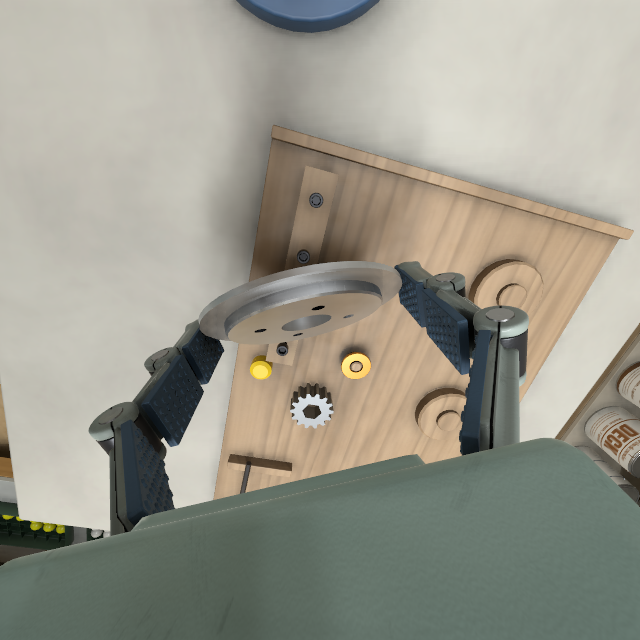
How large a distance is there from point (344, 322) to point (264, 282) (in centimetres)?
8.4

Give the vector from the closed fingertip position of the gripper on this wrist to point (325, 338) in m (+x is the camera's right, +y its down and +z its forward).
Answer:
(0.013, 0.018, 0.113)

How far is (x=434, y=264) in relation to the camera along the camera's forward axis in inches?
10.22

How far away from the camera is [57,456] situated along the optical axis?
13.22 inches

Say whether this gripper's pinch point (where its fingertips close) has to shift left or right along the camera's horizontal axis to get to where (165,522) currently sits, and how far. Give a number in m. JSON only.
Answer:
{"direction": "left", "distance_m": 0.019}

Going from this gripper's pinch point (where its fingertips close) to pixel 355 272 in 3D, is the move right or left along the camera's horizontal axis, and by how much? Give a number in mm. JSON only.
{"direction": "right", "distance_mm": 23}

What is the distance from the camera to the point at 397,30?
0.205 m

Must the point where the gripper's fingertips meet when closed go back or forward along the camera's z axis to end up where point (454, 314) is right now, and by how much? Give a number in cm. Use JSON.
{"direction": "back", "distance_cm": 6.0}

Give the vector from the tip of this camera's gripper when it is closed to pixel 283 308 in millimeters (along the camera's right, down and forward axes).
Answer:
(-8, -4, -36)

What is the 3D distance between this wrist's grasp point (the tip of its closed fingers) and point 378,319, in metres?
0.124

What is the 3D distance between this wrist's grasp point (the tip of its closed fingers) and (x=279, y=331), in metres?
0.017

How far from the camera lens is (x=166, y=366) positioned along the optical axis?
0.135 meters

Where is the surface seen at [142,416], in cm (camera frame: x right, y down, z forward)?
(-6.8, 3.7, 11.6)

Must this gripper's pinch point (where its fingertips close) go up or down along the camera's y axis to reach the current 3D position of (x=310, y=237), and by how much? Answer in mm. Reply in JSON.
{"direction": "up", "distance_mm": 61}

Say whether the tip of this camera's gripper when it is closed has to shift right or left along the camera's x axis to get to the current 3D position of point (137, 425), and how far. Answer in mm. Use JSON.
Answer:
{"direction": "left", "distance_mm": 59}

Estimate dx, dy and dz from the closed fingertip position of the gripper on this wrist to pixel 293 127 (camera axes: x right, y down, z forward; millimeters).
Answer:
(-11, -142, 54)

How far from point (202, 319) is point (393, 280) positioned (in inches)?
3.73

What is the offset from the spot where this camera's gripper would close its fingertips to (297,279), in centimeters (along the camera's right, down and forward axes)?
(-0.1, -1.5, -4.9)

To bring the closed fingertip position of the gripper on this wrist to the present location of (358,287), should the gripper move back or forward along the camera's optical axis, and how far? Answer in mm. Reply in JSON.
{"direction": "back", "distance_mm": 32}

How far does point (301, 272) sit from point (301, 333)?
84mm
